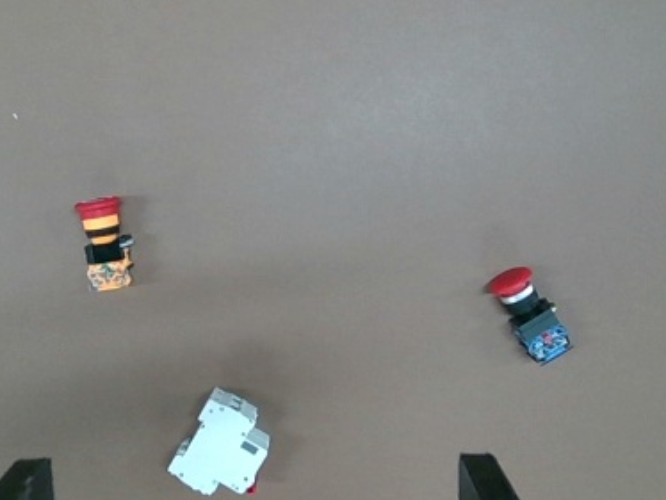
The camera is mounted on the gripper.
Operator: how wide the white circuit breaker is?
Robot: To fit around the white circuit breaker, the fingers should spread 6.3 cm.
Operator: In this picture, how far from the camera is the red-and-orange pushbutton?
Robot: The camera is separated from the red-and-orange pushbutton by 58.0 cm.
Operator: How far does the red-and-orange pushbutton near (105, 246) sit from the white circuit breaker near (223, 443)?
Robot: The distance of the white circuit breaker from the red-and-orange pushbutton is about 19.4 cm.
